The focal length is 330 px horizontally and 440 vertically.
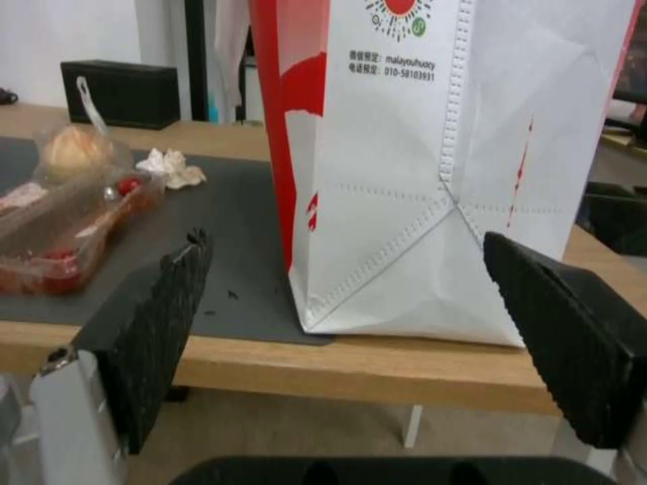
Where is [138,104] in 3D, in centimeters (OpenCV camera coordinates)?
(-41.5, -23.1, 72.4)

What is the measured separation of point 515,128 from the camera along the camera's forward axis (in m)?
0.230

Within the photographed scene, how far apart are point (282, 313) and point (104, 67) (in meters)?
0.687

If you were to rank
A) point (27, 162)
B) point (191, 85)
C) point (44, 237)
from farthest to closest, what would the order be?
point (191, 85)
point (27, 162)
point (44, 237)

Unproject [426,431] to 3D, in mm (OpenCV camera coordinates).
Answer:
(363, 510, 1170)

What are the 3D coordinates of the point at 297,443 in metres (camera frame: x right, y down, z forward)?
(-0.092, 0.509, 1.097)

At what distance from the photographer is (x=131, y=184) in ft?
1.373

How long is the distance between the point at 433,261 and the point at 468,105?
3.53 inches

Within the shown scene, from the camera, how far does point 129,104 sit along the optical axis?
72.4 centimetres

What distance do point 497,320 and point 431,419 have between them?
105.3 cm

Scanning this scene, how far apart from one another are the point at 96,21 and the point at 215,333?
82.6 cm

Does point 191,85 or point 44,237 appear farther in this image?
point 191,85

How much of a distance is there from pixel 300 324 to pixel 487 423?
1.209 metres

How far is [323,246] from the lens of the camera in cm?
26.0

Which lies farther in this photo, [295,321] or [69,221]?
[69,221]

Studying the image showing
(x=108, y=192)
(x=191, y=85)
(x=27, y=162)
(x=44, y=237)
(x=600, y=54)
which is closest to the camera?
(x=600, y=54)

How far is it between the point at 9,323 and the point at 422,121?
0.334 metres

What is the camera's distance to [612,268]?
414mm

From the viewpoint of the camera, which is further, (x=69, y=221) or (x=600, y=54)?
(x=69, y=221)

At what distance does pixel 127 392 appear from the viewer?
7.2cm

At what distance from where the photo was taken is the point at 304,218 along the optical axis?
26.1 cm

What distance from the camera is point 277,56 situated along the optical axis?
0.840 ft

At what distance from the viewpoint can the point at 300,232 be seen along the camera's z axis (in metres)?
0.268
